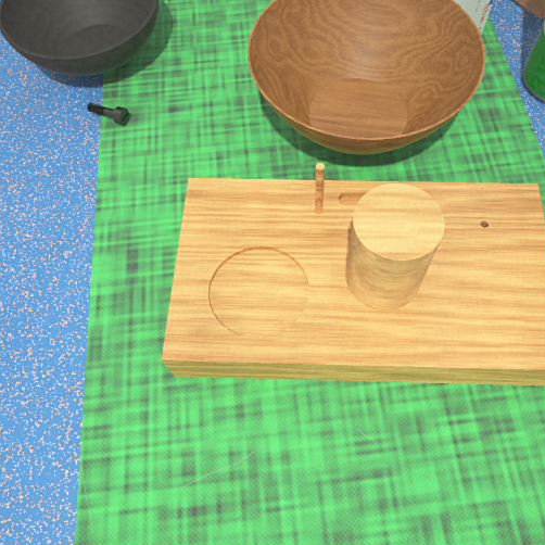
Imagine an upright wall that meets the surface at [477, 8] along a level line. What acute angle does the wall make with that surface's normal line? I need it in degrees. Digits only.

90

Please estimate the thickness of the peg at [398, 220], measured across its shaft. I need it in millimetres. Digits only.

39

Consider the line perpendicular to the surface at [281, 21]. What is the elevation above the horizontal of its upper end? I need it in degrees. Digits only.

27

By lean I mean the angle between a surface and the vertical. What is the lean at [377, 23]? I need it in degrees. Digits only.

35

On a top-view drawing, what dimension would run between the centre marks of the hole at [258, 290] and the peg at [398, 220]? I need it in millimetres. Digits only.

65

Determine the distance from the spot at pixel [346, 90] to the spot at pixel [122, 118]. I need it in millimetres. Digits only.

153

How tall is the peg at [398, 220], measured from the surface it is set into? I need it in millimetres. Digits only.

51

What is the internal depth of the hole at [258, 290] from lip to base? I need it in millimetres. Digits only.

3

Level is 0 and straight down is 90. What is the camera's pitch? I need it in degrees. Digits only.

62

